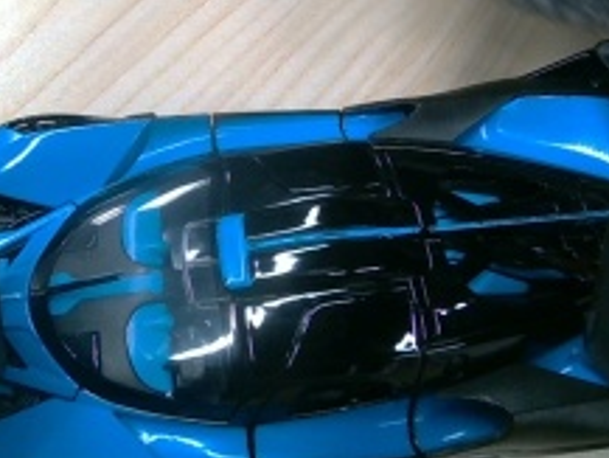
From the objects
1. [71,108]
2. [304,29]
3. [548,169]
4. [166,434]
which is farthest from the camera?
[304,29]

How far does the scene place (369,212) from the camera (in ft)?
0.30

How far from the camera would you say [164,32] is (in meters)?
0.15

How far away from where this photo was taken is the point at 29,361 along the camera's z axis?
8.1cm

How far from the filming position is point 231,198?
0.304 feet

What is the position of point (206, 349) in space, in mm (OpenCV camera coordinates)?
(-14, 17, 86)

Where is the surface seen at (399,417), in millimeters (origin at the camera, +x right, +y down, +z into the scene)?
(13, 27, 90)

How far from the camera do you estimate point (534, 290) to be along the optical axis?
0.318 feet

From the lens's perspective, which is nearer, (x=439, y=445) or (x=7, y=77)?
(x=439, y=445)

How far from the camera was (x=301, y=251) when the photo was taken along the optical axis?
3.44 inches

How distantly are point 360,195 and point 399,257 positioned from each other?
0.01m

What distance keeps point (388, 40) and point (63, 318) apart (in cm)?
10.9

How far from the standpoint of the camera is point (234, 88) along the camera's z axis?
142mm

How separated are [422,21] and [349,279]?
0.10 meters

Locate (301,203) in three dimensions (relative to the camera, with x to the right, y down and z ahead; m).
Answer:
(-0.001, -0.004, 0.091)

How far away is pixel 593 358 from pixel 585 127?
1.69 inches

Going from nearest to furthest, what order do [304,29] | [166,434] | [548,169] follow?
[166,434], [548,169], [304,29]

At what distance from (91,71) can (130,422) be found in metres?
0.09

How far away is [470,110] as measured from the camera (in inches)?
4.45

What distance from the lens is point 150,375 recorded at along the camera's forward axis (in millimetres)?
86

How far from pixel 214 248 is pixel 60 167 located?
1.28 inches

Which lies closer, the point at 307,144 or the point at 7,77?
the point at 307,144

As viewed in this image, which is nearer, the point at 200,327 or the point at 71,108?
the point at 200,327
